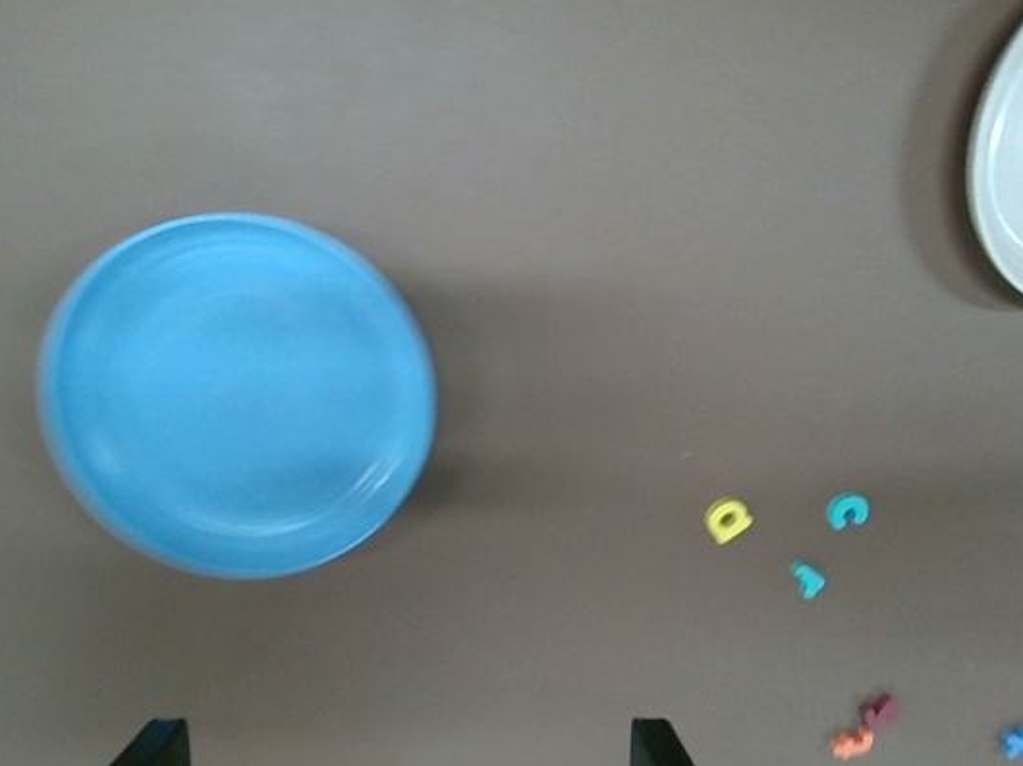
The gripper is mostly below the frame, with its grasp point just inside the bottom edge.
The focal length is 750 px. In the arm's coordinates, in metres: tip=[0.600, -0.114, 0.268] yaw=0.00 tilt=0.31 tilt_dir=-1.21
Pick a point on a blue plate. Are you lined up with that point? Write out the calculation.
Blue plate: at (236, 396)
Going straight down, the gripper lands at: (383, 389)
Gap right in the picture ~ -0.080 m
Gap up in the picture ~ -0.001 m
Picture right, in the arm's axes = (cos(yaw), sin(yaw)) = (cos(0.00), sin(0.00)) = (1.000, 0.000)
Picture up, in the arm's axes = (-sin(yaw), cos(yaw)) = (0.000, 1.000)
Move = gap right * picture right + gap up * picture up = -0.080 * (1.000, 0.000) + (-0.001) * (0.000, 1.000) = (-0.080, -0.001) m
New position = tip + move = (0.600, -0.114) + (-0.080, -0.001) = (0.520, -0.115) m
Distance to move = sqrt((-0.080)**2 + (-0.001)**2) = 0.080 m
Lined up (within 0.02 m)? 0.080 >= 0.02, so no
